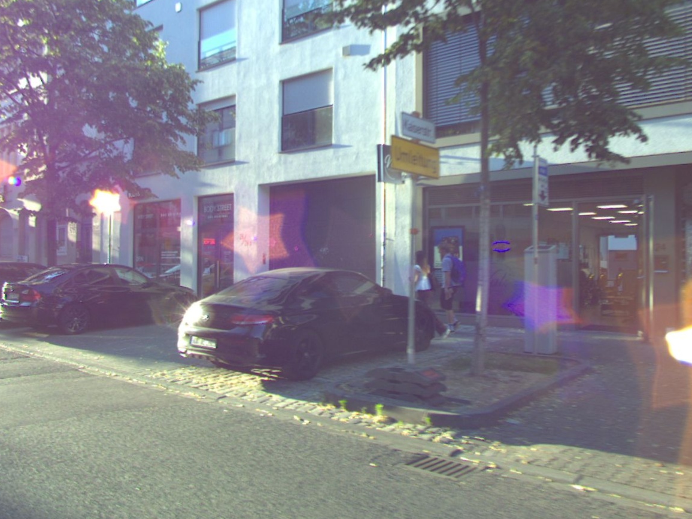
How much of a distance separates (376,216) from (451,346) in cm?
479

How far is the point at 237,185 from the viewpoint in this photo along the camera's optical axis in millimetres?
17444

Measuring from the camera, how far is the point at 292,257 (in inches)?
656

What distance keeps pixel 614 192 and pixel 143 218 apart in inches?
608

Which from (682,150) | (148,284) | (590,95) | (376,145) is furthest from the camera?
(376,145)

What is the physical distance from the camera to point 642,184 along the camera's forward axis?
37.1 ft

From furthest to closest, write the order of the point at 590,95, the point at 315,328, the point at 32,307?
1. the point at 32,307
2. the point at 315,328
3. the point at 590,95

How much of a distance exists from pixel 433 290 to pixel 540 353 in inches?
93.1

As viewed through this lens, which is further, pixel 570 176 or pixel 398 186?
pixel 398 186

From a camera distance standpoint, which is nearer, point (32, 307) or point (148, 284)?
point (32, 307)

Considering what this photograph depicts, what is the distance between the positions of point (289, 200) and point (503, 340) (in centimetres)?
792

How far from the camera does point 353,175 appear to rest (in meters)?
14.9

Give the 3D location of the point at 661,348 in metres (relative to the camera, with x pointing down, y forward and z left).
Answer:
(1.39, 9.92, -5.08)

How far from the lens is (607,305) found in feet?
49.9

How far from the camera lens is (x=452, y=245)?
11715 mm

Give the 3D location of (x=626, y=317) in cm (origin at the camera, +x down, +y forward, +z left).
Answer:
(138, 1513, -690)

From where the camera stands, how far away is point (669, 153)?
1030 cm

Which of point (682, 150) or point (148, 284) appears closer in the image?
point (682, 150)

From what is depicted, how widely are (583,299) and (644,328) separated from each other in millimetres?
1490

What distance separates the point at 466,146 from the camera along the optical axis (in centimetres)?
1275

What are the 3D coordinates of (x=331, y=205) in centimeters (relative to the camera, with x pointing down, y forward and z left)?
(-141, 1587, 38)

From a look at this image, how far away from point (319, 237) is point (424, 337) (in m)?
6.88

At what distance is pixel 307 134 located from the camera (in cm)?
1884
